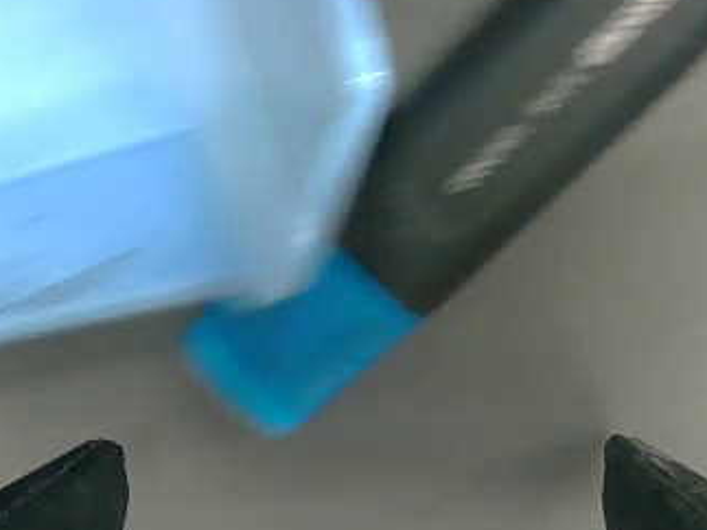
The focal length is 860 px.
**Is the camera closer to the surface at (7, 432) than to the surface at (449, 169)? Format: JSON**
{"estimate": false}

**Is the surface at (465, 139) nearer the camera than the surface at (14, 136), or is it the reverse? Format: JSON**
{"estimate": "surface at (465, 139)"}

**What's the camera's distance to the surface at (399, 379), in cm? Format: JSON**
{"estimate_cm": 15.2}

